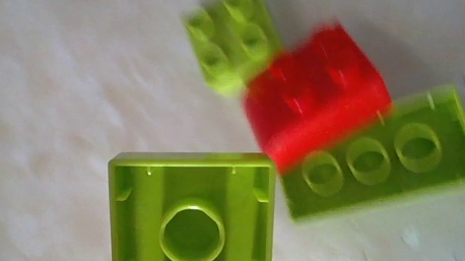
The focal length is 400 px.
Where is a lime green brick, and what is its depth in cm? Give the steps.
Location: (231, 31)
Opposite edges: (217, 0), (250, 79)
Size in pixels = sqrt((250 - 217)^2 + (79 - 0)^2) = 86 px
Actual size: about 3.3 cm
Distance = focal length * actual size / size in pixels = 400 * 3.3 / 86 = 15.3 cm
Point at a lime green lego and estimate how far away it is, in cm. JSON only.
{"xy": [193, 214], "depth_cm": 7.7}
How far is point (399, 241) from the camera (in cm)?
14.6
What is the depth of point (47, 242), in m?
0.211
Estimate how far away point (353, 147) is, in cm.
14.0
